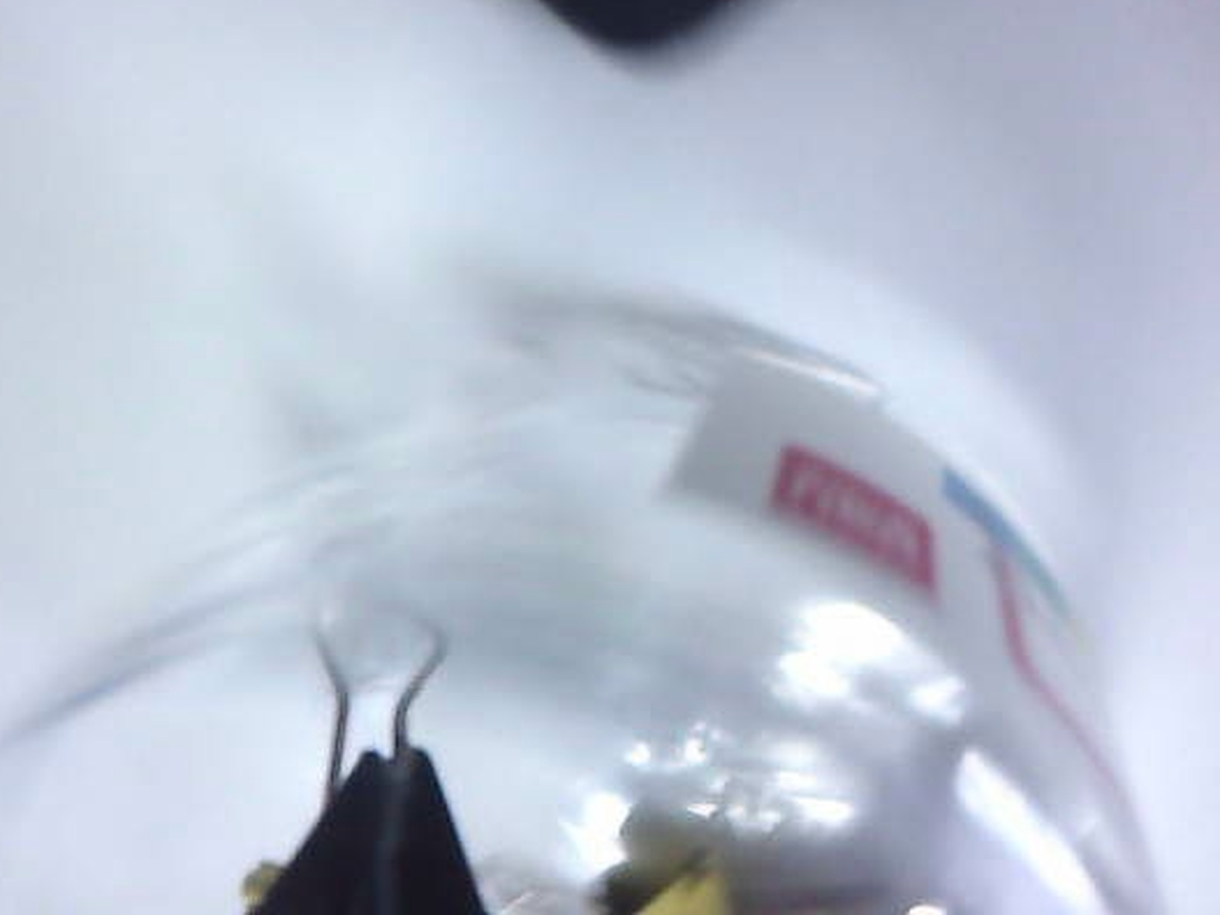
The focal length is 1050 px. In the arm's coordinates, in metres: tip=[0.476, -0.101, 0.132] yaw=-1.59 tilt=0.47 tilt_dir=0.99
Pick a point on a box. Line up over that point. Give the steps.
Box: at (832, 591)
Going straight down, the gripper lands at: (563, 589)
Error right in the picture ≈ 0.032 m
Error up in the picture ≈ 0.007 m
Picture right, in the arm's axes = (cos(yaw), sin(yaw)) = (cos(-1.59), sin(-1.59)) = (-0.019, -1.000)
Picture up, in the arm's axes = (-sin(yaw), cos(yaw)) = (1.000, -0.019)
Move = error right × picture right + error up × picture up = 0.032 × (-0.019, -1.000) + 0.007 × (1.000, -0.019) = (0.006, -0.032) m
New position = tip + move = (0.476, -0.101) + (0.006, -0.032) = (0.482, -0.133) m
Distance to move = √(0.006² + (-0.032)²) = 0.033 m
Lined up already (within 0.02 m)? 0.033 ≥ 0.02, so no
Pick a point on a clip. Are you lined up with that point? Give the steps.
Clip: at (380, 679)
Going straight down, the gripper lands at: (563, 589)
Error right in the picture ≈ -0.027 m
Error up in the picture ≈ -0.021 m
Picture right, in the arm's axes = (cos(yaw), sin(yaw)) = (cos(-1.59), sin(-1.59)) = (-0.019, -1.000)
Picture up, in the arm's axes = (-sin(yaw), cos(yaw)) = (1.000, -0.019)
Move = error right × picture right + error up × picture up = -0.027 × (-0.019, -1.000) + (-0.021) × (1.000, -0.019) = (-0.020, 0.027) m
New position = tip + move = (0.476, -0.101) + (-0.020, 0.027) = (0.456, -0.074) m
Distance to move = √((-0.020)² + 0.027²) = 0.034 m
Lined up (within 0.02 m)? 0.034 ≥ 0.02, so no
